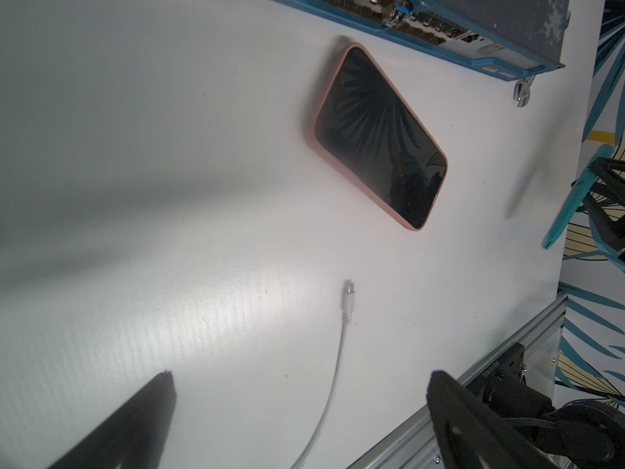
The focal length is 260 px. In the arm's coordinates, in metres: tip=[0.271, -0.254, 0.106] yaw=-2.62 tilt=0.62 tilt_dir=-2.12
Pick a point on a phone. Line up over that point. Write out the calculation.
Phone: pixel (367, 132)
Where the gripper would land: (227, 294)
Error right in the picture ≈ 0.106 m
Error up in the picture ≈ 0.100 m
Picture right, in the arm's axes = (cos(yaw), sin(yaw)) = (cos(-2.62), sin(-2.62)) = (-0.867, -0.498)
Picture up, in the arm's axes = (-sin(yaw), cos(yaw)) = (0.498, -0.867)
Move = error right * picture right + error up * picture up = 0.106 * (-0.867, -0.498) + 0.100 * (0.498, -0.867) = (-0.042, -0.139) m
New position = tip + move = (0.271, -0.254) + (-0.042, -0.139) = (0.229, -0.393) m
Distance to move = sqrt((-0.042)^2 + (-0.139)^2) = 0.145 m
Already lined up (within 0.02 m)? 0.145 >= 0.02, so no
